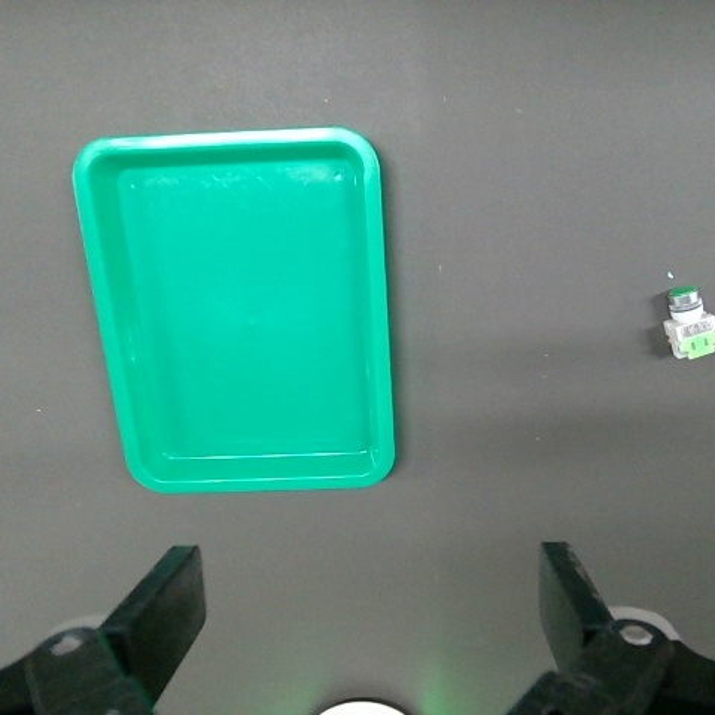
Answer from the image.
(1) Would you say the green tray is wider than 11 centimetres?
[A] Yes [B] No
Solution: A
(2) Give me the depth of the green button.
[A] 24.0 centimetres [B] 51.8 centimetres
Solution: B
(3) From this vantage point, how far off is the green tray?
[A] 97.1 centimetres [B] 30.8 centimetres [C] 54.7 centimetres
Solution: C
